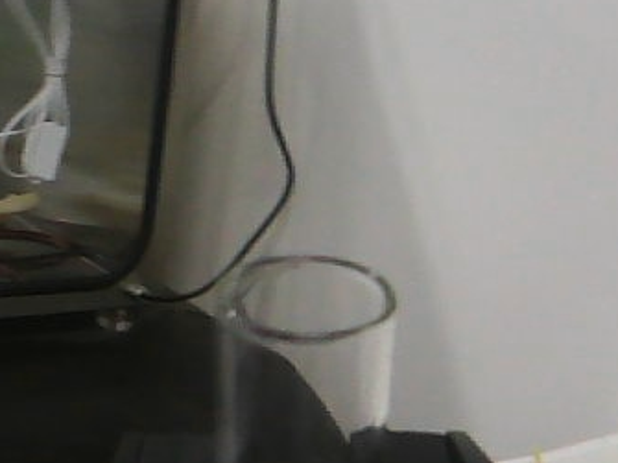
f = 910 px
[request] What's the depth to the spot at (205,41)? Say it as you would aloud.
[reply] one thousand eighty-one millimetres
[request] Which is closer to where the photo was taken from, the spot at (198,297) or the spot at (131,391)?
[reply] the spot at (131,391)
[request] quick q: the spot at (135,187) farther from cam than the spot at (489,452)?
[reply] yes
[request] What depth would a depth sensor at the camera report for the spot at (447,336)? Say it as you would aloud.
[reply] eight hundred eighty-one millimetres
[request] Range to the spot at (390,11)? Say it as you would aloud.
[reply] nine hundred forty-three millimetres
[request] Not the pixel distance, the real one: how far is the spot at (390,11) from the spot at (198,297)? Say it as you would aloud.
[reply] four hundred thirty-four millimetres
